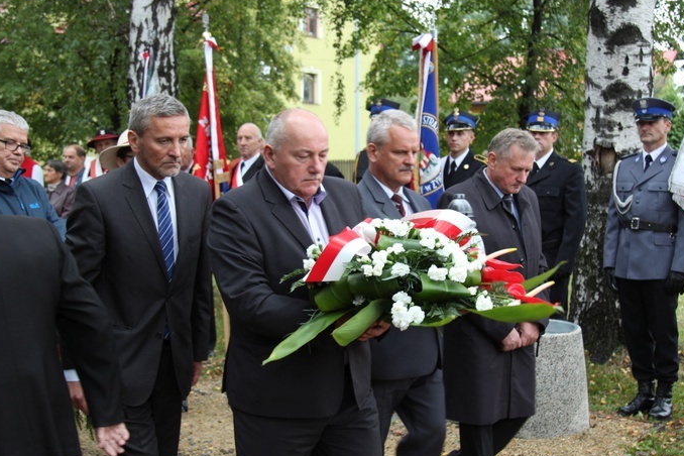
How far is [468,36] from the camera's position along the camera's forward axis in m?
14.5

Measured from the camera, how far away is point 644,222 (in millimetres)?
6612

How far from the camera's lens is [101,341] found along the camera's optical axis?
10.4 ft

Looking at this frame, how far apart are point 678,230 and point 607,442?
1.72 meters

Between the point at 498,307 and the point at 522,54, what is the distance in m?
11.4

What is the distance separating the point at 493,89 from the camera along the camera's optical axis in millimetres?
13989

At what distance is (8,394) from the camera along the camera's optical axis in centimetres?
278

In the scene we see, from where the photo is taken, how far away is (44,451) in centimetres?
288

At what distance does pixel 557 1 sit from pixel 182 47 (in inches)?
333

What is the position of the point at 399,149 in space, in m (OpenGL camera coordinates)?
(0.32, 0.43, -4.55)

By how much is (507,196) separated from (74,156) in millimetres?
7694

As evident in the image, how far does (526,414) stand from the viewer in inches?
188

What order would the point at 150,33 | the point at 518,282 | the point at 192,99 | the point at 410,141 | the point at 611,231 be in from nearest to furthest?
the point at 518,282 < the point at 410,141 < the point at 611,231 < the point at 150,33 < the point at 192,99

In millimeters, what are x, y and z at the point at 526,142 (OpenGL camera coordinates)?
(1059, 490, -4726)

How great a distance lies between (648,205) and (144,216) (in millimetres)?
4251

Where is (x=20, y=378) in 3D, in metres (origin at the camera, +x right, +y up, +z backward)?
(-1.09, -0.51, -2.81)

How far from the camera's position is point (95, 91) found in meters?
16.6

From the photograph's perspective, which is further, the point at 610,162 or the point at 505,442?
the point at 610,162

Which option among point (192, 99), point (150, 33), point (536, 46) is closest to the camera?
point (150, 33)

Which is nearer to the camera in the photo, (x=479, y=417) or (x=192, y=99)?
(x=479, y=417)

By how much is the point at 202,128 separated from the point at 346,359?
6.84 metres

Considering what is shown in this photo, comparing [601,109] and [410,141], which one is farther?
[601,109]

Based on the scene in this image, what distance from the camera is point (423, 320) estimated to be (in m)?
3.04
